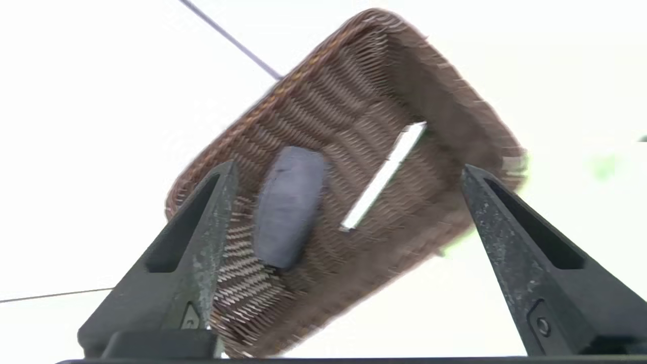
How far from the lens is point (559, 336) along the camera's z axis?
71mm

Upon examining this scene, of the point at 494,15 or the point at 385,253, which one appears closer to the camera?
the point at 385,253

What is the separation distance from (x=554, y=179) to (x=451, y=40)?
175 millimetres

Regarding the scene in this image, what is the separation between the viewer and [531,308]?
82 millimetres

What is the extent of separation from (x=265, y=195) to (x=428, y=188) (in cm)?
16.6

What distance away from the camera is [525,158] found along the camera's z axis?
20.9 centimetres

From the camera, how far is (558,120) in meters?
0.29

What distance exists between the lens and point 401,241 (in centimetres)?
27.1

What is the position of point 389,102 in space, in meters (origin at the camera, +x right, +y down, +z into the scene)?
(0.072, -0.089, 0.352)

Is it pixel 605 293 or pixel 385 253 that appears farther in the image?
pixel 385 253

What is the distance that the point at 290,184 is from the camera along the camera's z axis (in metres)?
0.33

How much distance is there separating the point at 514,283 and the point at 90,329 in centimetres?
10.1

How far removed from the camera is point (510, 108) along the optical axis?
1.018ft

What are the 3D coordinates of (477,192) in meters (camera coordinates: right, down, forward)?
(0.052, 0.003, 0.110)

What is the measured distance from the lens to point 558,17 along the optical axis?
306 mm

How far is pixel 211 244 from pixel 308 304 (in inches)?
8.91
